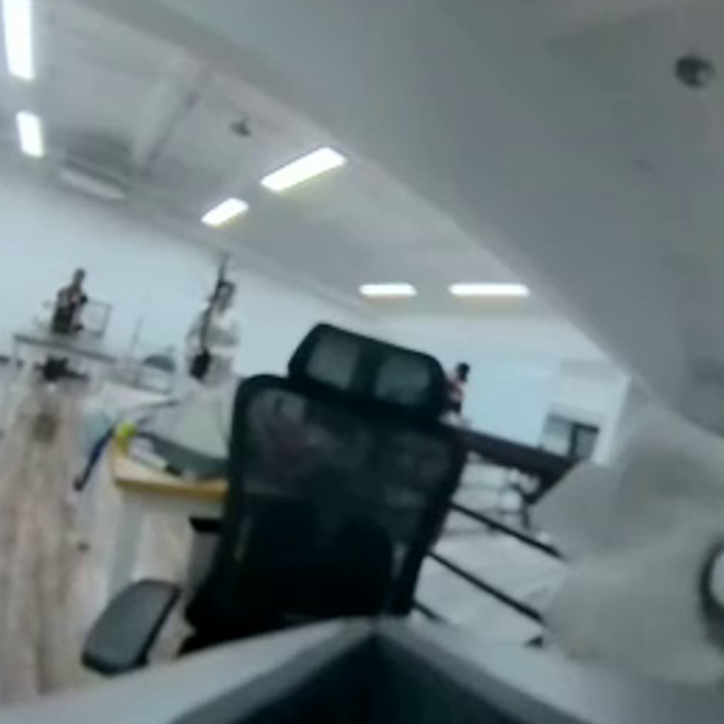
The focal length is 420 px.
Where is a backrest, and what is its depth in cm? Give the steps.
Location: (342, 482)
Opposite edges: (230, 476), (444, 521)
Apparent span = √((444 - 230)² + (521 - 476)²) = 219 px
Real span ≈ 46.1 cm
Distance from the camera = focal length · real span / apparent span = 420 · 46.1 / 219 = 88.4 cm
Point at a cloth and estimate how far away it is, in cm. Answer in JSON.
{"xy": [638, 526], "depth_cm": 15.2}
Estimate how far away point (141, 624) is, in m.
0.501
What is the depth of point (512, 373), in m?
5.519
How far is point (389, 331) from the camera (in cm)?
622.6
